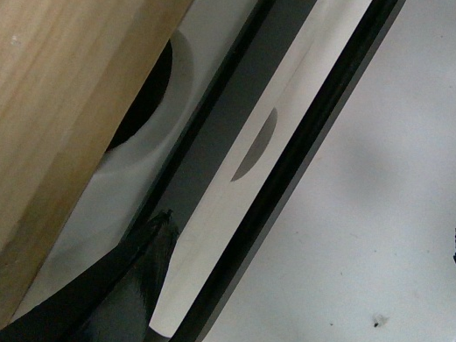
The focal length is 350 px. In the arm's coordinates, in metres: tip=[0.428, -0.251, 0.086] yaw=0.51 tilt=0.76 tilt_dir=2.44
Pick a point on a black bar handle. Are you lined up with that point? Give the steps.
Black bar handle: pixel (309, 146)
Where the gripper would land if lowered straight down: (359, 210)
Error right in the picture ≈ 0.001 m
Error up in the picture ≈ 0.019 m
Picture right, in the arm's axes = (cos(yaw), sin(yaw)) = (cos(0.51), sin(0.51)) = (0.873, 0.488)
Picture up, in the arm's axes = (-sin(yaw), cos(yaw)) = (-0.488, 0.873)
Move = error right × picture right + error up × picture up = 0.001 × (0.873, 0.488) + 0.019 × (-0.488, 0.873) = (-0.008, 0.017) m
Target = tip + move = (0.428, -0.251) + (-0.008, 0.017) = (0.420, -0.234) m
Length of the move = √((-0.008)² + 0.017²) = 0.019 m
Lined up (within 0.02 m)? 0.019 < 0.02, so yes
